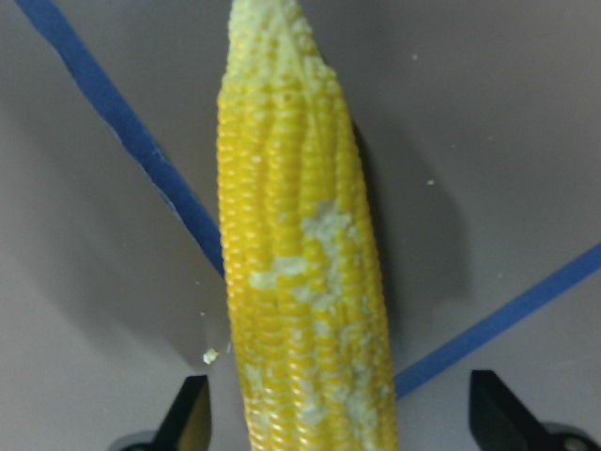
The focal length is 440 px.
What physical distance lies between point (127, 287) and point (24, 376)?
53mm

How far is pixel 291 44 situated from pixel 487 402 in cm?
11.9

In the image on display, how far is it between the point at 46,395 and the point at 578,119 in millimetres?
228

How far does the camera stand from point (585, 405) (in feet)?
0.61

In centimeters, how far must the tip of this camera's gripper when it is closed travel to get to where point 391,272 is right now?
4.6

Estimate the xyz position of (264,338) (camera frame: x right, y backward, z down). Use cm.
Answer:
(-1.1, -12.2, 3.1)

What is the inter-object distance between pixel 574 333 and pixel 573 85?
9.9 centimetres

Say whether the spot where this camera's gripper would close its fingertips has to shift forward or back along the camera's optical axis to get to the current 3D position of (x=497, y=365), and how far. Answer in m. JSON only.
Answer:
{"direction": "forward", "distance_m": 0.020}

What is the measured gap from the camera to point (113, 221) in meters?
0.16

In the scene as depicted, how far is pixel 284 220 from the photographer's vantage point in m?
0.12

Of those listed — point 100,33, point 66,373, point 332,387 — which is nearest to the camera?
point 332,387

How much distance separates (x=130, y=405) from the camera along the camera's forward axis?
0.17 meters

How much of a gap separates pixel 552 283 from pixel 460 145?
0.07 m

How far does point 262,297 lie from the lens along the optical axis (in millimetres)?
120

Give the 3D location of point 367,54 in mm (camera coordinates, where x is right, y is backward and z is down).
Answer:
(23, -152, -60)

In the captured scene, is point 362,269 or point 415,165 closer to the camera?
point 362,269

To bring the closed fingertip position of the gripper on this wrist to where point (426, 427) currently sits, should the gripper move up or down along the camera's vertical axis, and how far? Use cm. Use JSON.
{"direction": "down", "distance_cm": 2.7}

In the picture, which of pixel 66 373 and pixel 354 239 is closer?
pixel 354 239

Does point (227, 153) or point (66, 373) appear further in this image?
point (66, 373)

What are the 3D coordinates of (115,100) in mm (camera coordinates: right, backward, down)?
(-64, -148, -43)

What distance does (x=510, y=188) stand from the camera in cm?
16.6

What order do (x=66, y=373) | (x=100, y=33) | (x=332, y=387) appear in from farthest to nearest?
(x=66, y=373) > (x=100, y=33) > (x=332, y=387)

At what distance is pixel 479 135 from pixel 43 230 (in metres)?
0.16

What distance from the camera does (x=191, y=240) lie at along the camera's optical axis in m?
0.16

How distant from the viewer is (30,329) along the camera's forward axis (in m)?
0.16

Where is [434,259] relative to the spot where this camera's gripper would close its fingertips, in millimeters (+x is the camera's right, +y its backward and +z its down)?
(38, -9, -45)

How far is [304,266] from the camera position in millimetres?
118
